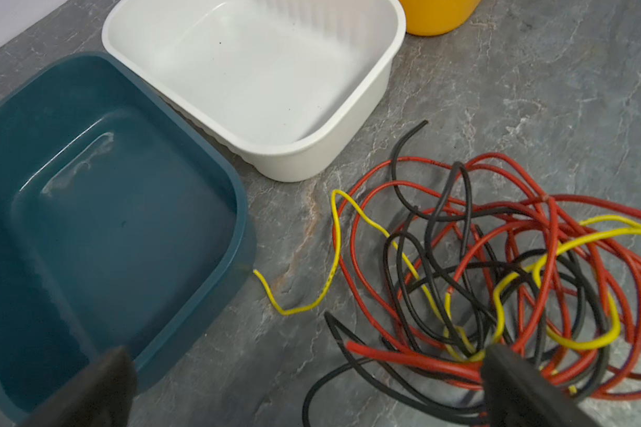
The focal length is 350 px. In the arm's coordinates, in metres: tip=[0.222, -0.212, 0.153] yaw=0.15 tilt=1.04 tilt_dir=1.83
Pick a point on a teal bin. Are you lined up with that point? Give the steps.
Teal bin: pixel (86, 207)
Spot straight below the gripper: (337, 391)
Error right in the image ≈ -0.205 m
Error up in the image ≈ 0.128 m
Image right, in the arm's axes = (cos(yaw), sin(yaw)) = (cos(0.15), sin(0.15)) = (0.989, 0.149)
Image up, in the arm's axes = (-sin(yaw), cos(yaw)) = (-0.149, 0.989)
Move = error right × image right + error up × image up = -0.205 × (0.989, 0.149) + 0.128 × (-0.149, 0.989) = (-0.222, 0.096) m
Target = tip + move = (0.222, -0.212) + (-0.222, 0.096) = (0.000, -0.116) m
Distance to move = √((-0.222)² + 0.096²) = 0.242 m
Lined up (within 0.02 m)? 0.242 ≥ 0.02, so no
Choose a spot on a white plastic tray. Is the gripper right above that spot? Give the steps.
White plastic tray: pixel (260, 37)
Spot straight below the gripper: (337, 391)
Error right in the image ≈ -0.060 m
Error up in the image ≈ 0.292 m
Image right, in the arm's axes = (cos(yaw), sin(yaw)) = (cos(0.15), sin(0.15)) = (0.989, 0.149)
Image up, in the arm's axes = (-sin(yaw), cos(yaw)) = (-0.149, 0.989)
Move = error right × image right + error up × image up = -0.060 × (0.989, 0.149) + 0.292 × (-0.149, 0.989) = (-0.103, 0.280) m
Target = tip + move = (0.222, -0.212) + (-0.103, 0.280) = (0.119, 0.068) m
Distance to move = √((-0.103)² + 0.280²) = 0.298 m
Lined up (within 0.02 m)? 0.298 ≥ 0.02, so no
